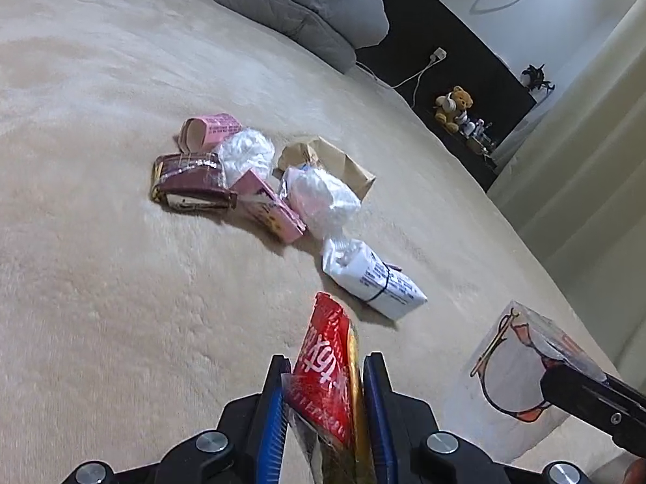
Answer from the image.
**Which lies at a shorter distance from the camera: the white packet at (351, 262) or the brown paper bag at (322, 151)?**
white packet

**So how long's the white packet at (351, 262) in cm? Just the number.**
8.5

**Teleop here, how wide is the white packet at (351, 262) so I can set the jaws in cm? Just the number.**
3.2

**Work out how far the pink carton at (257, 198) is from the camera's viewpoint. Give it in cm. Just the number.**
27.9

